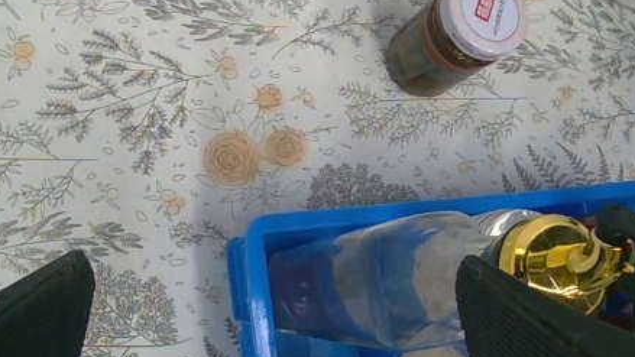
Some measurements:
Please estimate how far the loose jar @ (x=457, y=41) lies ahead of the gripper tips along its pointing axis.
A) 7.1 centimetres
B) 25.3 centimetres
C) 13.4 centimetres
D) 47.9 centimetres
B) 25.3 centimetres
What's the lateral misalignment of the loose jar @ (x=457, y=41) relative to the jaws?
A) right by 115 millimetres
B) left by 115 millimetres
A) right by 115 millimetres
